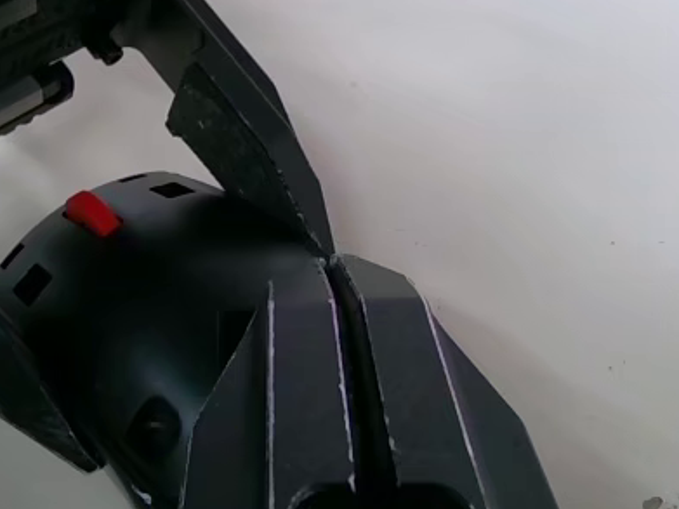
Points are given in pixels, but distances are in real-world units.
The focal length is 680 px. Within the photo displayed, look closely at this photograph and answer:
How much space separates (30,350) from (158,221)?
0.034m

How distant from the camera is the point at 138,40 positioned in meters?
0.151

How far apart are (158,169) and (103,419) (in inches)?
3.26

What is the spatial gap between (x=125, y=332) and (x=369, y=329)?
0.195 ft

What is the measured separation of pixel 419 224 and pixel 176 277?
2.80 inches

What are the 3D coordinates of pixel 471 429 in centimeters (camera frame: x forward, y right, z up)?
(6.6, 1.2, -1.7)

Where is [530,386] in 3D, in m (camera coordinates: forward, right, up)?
(0.146, 0.039, -0.027)

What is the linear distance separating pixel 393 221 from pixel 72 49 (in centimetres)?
8.8

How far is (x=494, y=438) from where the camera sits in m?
0.066

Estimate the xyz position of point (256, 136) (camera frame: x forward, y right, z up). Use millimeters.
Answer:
(135, -17, 24)

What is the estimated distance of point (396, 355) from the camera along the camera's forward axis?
0.070 meters

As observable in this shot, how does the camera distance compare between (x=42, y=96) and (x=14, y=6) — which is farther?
(x=42, y=96)

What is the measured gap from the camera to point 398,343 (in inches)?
2.83

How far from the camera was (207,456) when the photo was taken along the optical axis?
6.2cm

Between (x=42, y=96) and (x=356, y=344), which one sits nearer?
(x=356, y=344)

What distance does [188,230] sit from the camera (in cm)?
12.9

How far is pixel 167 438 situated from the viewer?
0.358ft

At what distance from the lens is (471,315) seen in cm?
15.6

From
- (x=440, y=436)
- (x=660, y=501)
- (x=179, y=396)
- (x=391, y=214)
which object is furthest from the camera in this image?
(x=391, y=214)

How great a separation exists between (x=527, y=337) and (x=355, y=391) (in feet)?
0.303

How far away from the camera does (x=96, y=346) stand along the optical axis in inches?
4.60

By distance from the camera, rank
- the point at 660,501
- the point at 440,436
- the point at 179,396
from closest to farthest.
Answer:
the point at 440,436 < the point at 179,396 < the point at 660,501

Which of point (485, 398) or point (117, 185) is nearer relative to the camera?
point (485, 398)
